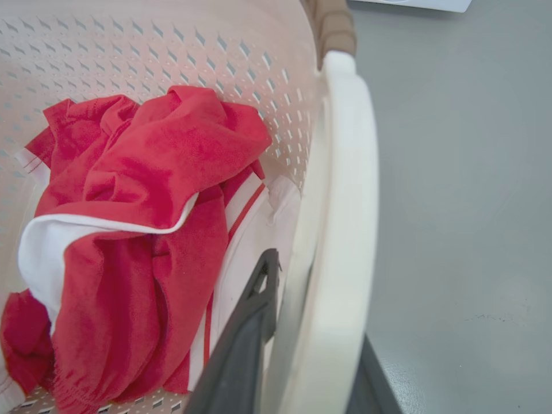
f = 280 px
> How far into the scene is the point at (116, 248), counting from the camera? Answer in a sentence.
Looking through the camera, the point at (116, 248) is about 13.5 centimetres away.
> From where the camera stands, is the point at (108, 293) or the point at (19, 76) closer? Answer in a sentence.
Depth-wise, of the point at (108, 293) and the point at (19, 76), the nearer is the point at (108, 293).
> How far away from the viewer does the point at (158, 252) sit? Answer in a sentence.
The camera's distance to the point at (158, 252) comes out to 14.4 centimetres.
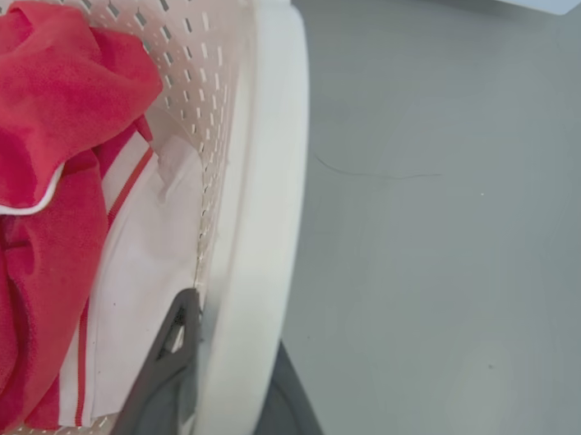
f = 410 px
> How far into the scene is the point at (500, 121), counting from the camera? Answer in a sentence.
Looking through the camera, the point at (500, 121) is about 26.3 centimetres away.
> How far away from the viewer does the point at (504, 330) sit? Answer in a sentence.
The camera's distance to the point at (504, 330) comes out to 24.3 centimetres.
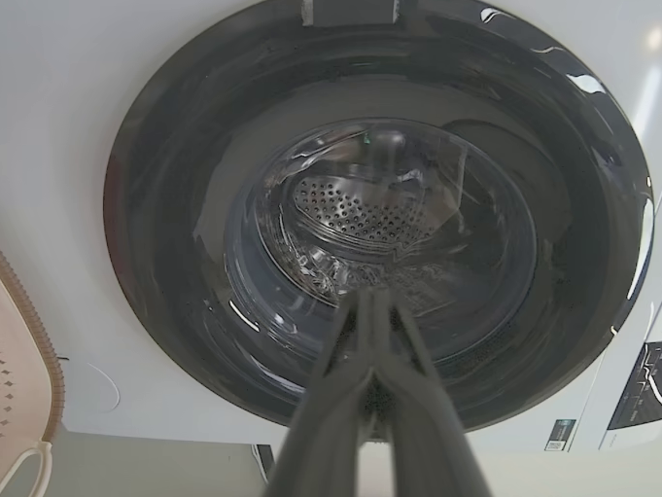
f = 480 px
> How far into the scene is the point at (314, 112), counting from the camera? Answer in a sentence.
Looking through the camera, the point at (314, 112) is about 39.2 centimetres away.
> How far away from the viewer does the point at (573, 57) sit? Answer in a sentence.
The camera's distance to the point at (573, 57) comes out to 33.7 centimetres.
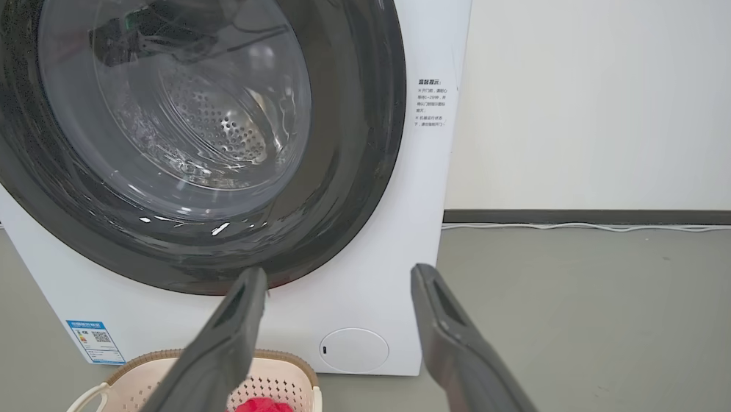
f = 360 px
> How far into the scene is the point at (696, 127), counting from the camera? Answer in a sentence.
Looking through the camera, the point at (696, 127) is about 96.1 centimetres away.
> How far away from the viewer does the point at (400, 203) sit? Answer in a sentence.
The camera's distance to the point at (400, 203) comes out to 45.6 centimetres.
